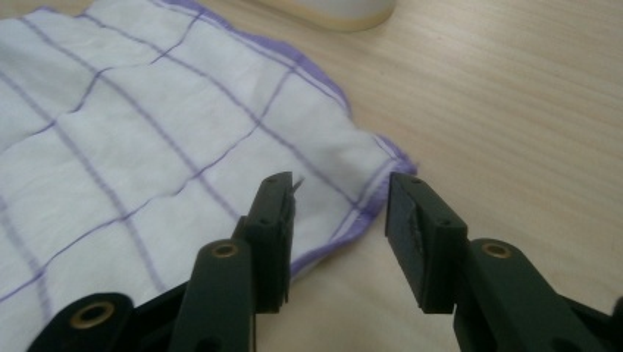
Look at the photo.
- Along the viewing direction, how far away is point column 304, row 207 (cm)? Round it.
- Approx. 15 cm.
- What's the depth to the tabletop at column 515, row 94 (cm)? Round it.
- Approx. 18 cm.
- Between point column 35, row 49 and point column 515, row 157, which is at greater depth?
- Point column 35, row 49.
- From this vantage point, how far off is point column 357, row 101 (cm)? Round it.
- Approx. 18 cm.
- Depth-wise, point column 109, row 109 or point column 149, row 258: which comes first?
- Point column 149, row 258.
